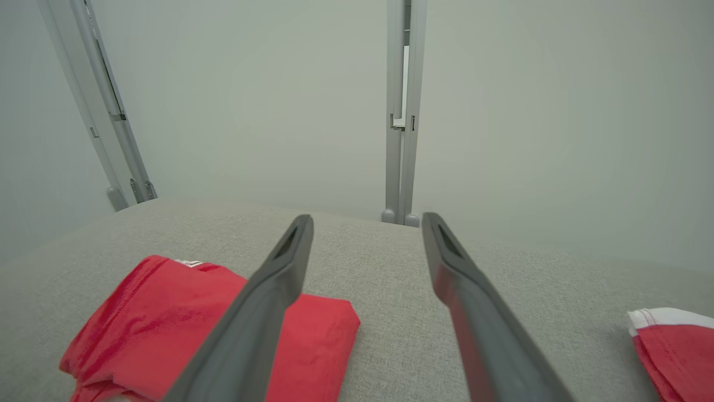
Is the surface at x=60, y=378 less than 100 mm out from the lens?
no

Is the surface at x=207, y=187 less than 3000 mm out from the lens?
yes

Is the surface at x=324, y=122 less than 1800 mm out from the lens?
yes

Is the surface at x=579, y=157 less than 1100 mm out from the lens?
yes

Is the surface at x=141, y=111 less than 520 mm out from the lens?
no

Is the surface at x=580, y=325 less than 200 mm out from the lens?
no

